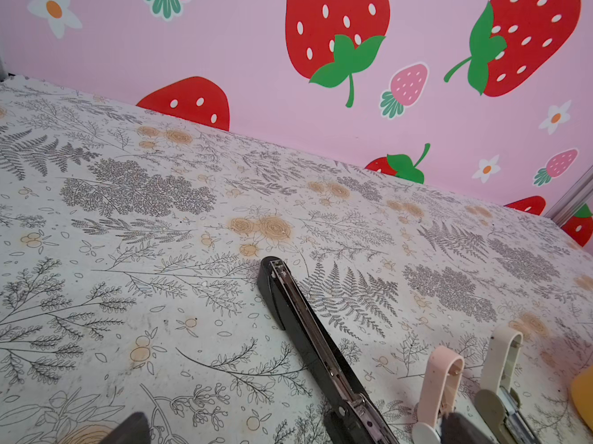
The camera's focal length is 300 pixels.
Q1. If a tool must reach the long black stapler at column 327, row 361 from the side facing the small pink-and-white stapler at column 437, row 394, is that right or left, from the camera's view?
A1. Right

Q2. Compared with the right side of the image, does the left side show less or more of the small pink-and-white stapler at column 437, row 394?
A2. Less

